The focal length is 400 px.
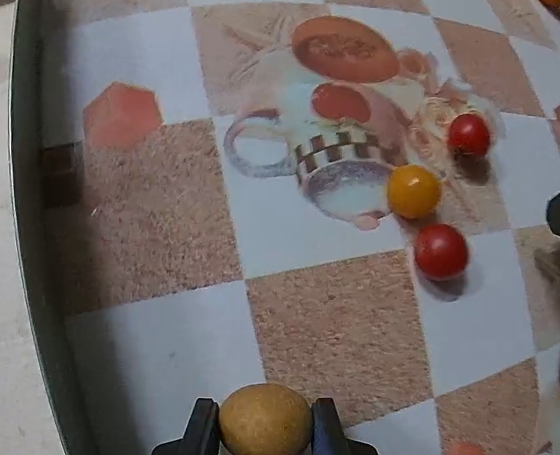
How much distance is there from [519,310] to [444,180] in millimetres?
71

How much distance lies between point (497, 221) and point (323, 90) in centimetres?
10.0

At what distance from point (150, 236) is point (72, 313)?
38mm

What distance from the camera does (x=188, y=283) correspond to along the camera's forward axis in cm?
13.5

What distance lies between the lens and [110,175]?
0.454 ft

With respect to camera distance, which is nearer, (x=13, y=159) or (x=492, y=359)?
(x=13, y=159)

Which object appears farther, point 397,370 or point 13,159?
point 397,370

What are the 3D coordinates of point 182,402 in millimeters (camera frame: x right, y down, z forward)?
(-33, 58, 124)

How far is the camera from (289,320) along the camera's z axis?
0.459 feet

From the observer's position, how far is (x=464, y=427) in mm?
145

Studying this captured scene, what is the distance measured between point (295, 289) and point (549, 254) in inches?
5.59

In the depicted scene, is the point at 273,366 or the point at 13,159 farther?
the point at 273,366

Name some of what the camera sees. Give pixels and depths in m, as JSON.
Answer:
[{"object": "tan round fruit", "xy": [264, 433], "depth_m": 0.095}]

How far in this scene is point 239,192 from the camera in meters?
0.15

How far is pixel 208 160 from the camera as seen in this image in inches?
5.83

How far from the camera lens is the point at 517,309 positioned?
16.6 cm

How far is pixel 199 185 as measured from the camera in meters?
0.14

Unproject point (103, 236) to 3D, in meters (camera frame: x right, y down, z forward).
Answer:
(-0.061, 0.001, 0.132)
